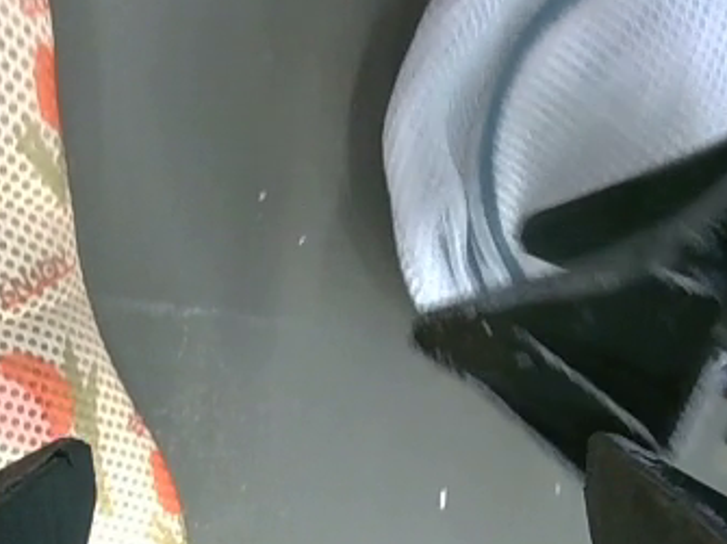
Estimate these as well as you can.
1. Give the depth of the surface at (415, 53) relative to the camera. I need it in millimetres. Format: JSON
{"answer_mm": 278}
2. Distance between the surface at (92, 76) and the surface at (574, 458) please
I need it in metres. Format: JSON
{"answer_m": 0.177}
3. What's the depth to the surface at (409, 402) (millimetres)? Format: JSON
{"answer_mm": 326}
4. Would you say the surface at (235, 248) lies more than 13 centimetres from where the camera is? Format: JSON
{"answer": true}
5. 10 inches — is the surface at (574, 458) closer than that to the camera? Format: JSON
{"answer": true}
